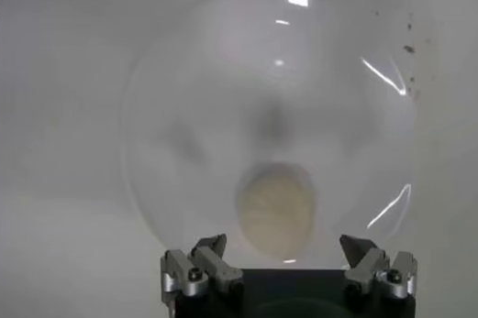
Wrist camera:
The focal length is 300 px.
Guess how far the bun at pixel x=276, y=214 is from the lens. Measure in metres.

0.326 m

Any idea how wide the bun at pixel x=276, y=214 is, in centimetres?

8.8 cm

